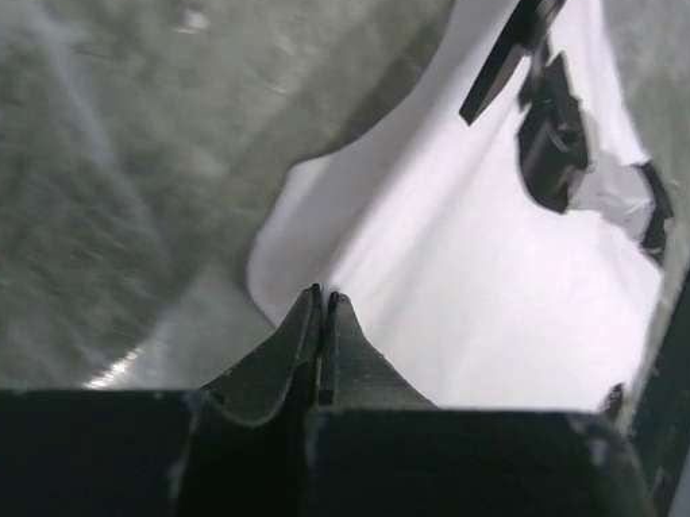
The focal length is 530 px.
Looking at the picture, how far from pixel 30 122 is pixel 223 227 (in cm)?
6.6

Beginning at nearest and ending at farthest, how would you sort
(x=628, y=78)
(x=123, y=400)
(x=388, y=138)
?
1. (x=123, y=400)
2. (x=388, y=138)
3. (x=628, y=78)

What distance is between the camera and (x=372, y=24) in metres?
0.211

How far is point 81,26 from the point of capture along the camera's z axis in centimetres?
15.0

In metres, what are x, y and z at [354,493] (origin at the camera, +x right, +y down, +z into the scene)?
(0.001, 0.013, 0.031)

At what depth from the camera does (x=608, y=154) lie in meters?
0.281

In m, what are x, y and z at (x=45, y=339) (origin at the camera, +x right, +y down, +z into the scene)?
(-0.088, 0.024, 0.156)

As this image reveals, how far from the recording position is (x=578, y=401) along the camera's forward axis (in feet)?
0.910

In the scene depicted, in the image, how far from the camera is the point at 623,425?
39.8 cm

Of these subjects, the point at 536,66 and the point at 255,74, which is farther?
the point at 536,66

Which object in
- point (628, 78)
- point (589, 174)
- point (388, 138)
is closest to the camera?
point (388, 138)

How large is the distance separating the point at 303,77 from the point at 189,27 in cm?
4.5

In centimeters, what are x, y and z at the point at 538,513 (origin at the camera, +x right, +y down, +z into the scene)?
(1.1, 1.5, 3.0)

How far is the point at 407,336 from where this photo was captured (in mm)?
203

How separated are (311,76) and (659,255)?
249 mm

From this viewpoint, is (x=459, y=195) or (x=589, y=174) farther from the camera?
(x=589, y=174)

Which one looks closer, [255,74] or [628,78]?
[255,74]

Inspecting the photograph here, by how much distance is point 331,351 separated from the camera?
0.100 meters

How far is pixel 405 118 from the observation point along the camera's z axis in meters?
0.210

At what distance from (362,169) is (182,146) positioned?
6.6 cm

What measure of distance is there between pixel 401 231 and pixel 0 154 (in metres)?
0.116

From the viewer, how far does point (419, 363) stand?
211 mm

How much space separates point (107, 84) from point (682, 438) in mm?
523
